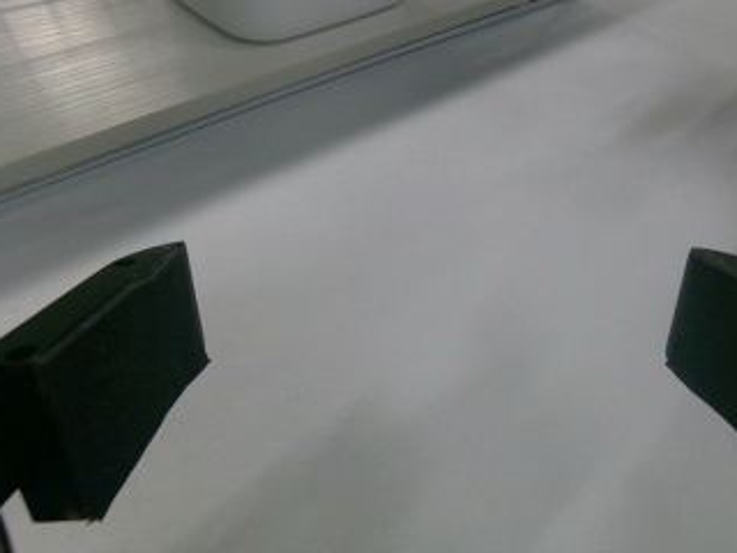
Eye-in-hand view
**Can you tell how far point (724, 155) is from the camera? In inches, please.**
9.0 inches

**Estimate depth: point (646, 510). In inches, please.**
5.0 inches

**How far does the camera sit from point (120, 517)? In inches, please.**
4.9 inches

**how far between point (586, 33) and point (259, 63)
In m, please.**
0.205 meters

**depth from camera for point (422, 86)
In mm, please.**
254 millimeters

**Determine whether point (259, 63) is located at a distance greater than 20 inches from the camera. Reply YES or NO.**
NO

